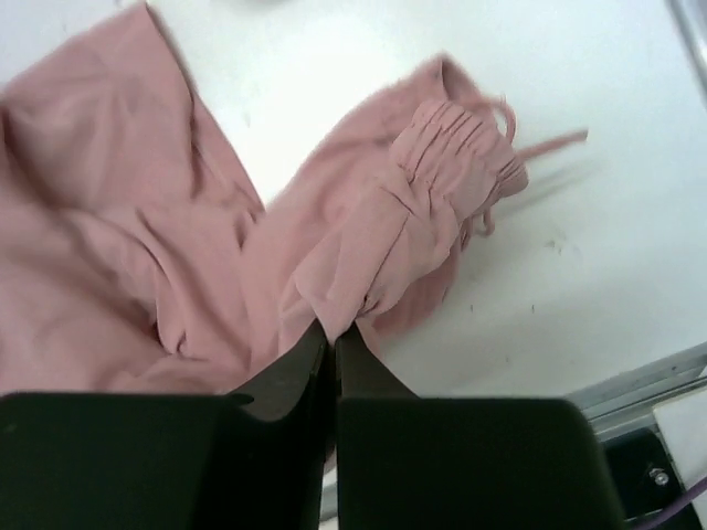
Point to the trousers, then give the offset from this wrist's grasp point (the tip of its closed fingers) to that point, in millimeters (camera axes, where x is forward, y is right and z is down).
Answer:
[133,221], offset (206, -176, -58)

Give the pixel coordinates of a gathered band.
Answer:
(458,144)

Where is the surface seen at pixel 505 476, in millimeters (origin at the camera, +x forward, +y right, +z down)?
(30, 11, 14)

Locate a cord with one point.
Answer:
[549, 146]

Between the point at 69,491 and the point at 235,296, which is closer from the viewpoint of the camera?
the point at 69,491

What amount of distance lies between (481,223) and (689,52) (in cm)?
19.5

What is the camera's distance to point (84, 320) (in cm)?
34.7

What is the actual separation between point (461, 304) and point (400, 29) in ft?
0.746

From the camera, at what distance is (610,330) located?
35.7 centimetres

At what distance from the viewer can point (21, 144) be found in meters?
0.358

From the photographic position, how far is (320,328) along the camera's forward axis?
125mm

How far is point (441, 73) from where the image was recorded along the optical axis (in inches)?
12.15

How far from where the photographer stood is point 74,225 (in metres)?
0.359

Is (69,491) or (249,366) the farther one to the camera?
(249,366)

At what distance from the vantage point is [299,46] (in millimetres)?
349

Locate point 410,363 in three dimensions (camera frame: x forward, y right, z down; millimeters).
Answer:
(380, 50, 81)

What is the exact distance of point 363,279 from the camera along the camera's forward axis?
132 mm

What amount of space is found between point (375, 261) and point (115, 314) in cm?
29.9

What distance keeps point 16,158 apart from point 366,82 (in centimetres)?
30.0
